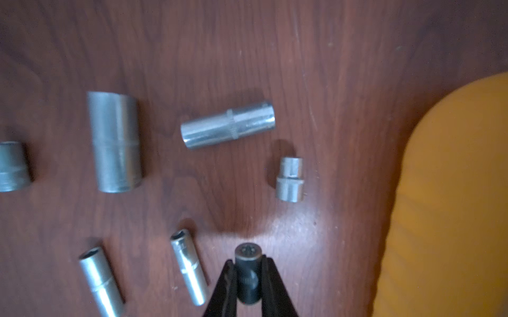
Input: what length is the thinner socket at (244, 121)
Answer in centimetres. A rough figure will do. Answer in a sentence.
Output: Tip to tip, the thinner socket at (244, 121) measures about 5cm.
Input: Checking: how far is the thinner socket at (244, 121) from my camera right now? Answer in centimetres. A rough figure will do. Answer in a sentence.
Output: The range from the camera to the thinner socket at (244, 121) is 9cm.
